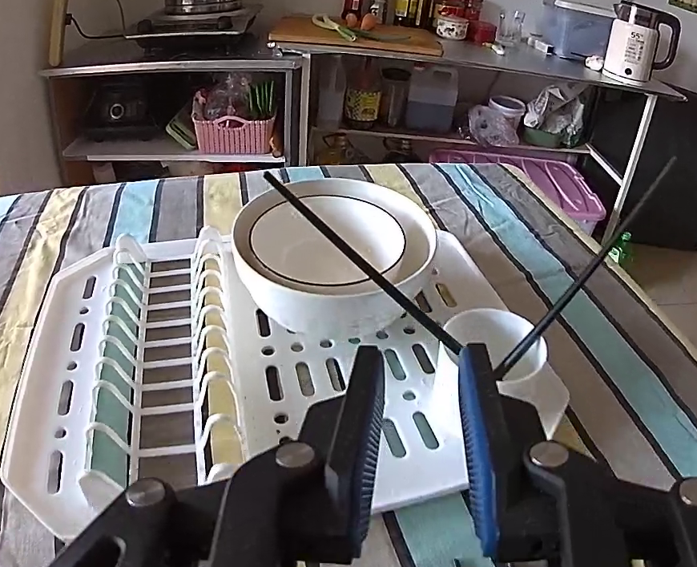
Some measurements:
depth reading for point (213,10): 114.4 cm
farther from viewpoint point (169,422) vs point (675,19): Point (675,19)
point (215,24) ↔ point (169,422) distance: 108.9 cm
